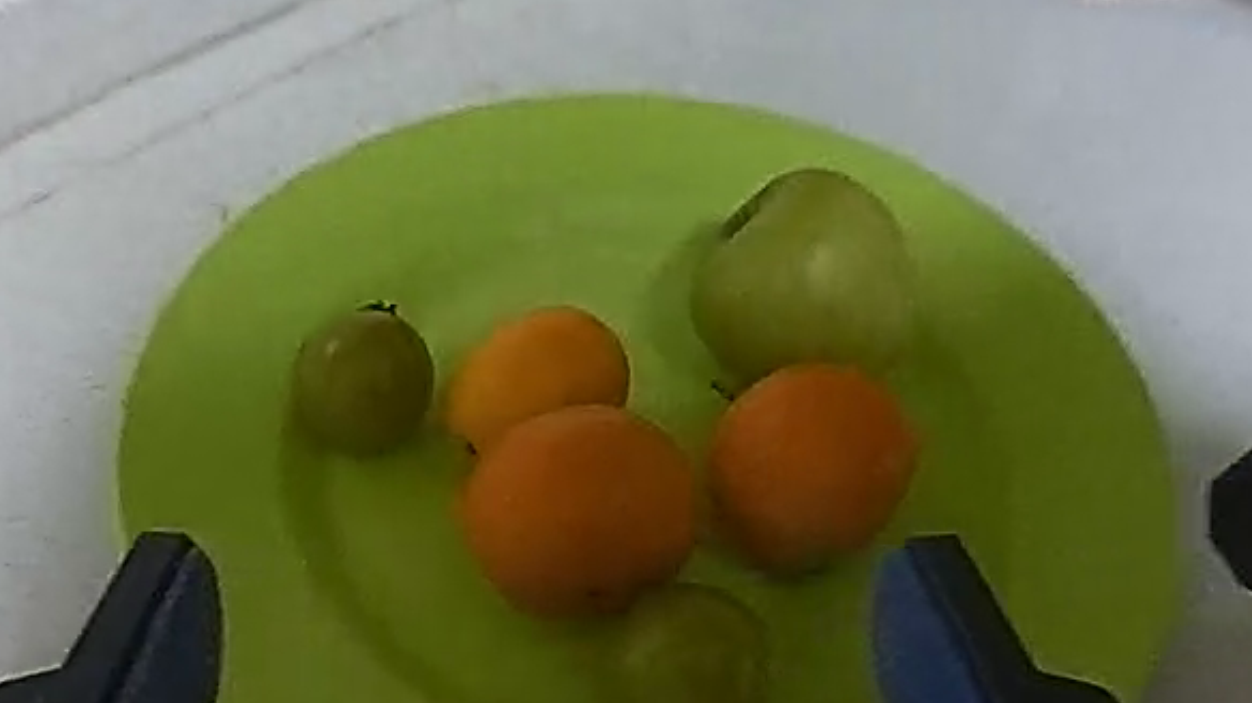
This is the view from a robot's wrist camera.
> After swapping the green apple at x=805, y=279 with the small green fruit at x=365, y=376, is the green apple on the right or left side of the small green fruit at x=365, y=376, as seen by the camera?
Options: left | right
left
> In a photo editor, should I drag the small green fruit at x=365, y=376 right or left to bring it horizontally closer to the green apple?
Options: right | left
right
